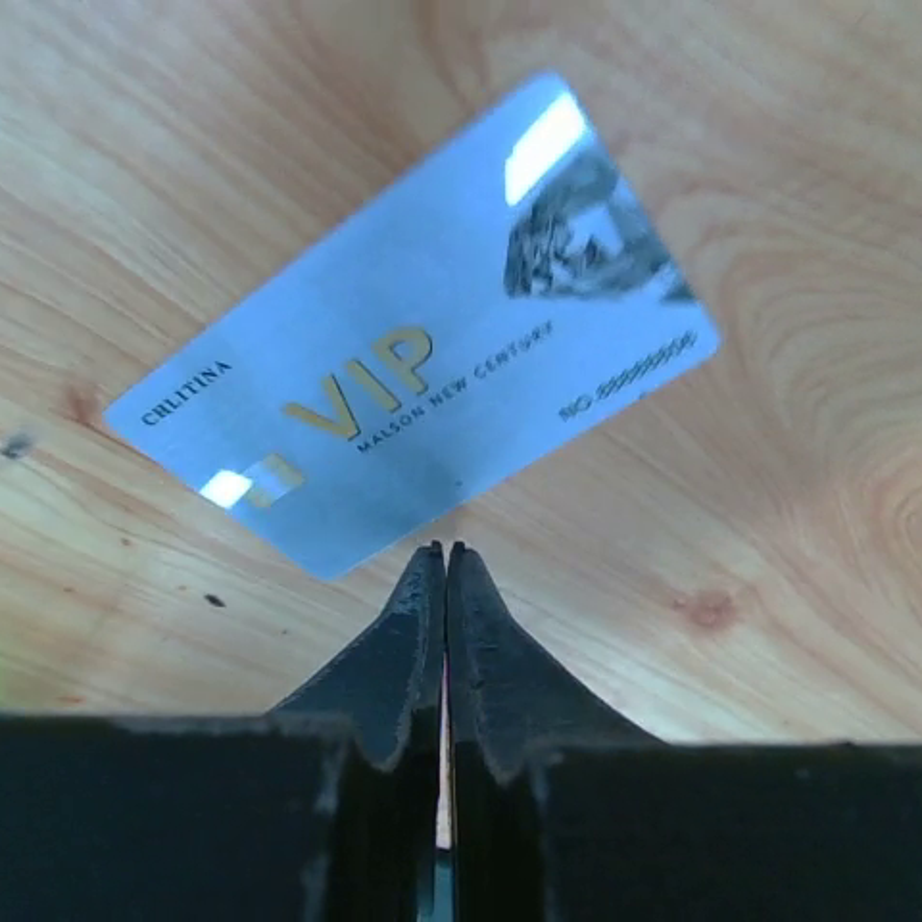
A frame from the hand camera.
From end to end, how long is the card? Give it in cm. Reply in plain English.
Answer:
Taking its longest dimension, the card measures about 8.5 centimetres.
